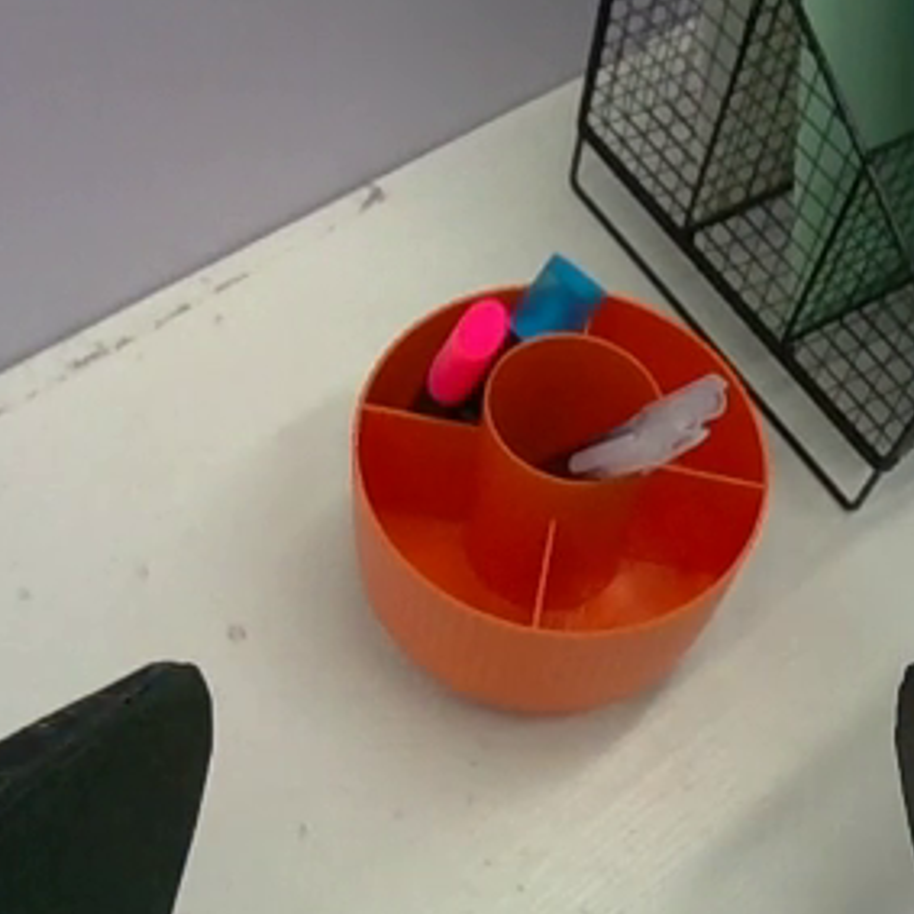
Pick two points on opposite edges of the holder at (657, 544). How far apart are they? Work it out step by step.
True span: about 13.2 cm
Opposite edges: (560, 337), (560, 708)
Span in the image = 708 - 337 = 371 px
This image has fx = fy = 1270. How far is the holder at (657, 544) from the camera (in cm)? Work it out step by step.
Distance from the camera = focal length * true span / span in the image = 1270 * 13.2 / 371 = 45.2 cm
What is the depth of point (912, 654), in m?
0.537
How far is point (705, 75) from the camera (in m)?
0.514
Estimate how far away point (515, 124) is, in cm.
65.0
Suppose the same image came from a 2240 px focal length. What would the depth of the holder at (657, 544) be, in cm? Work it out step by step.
Distance from the camera = focal length * true span / span in the image = 2240 * 13.2 / 371 = 79.7 cm
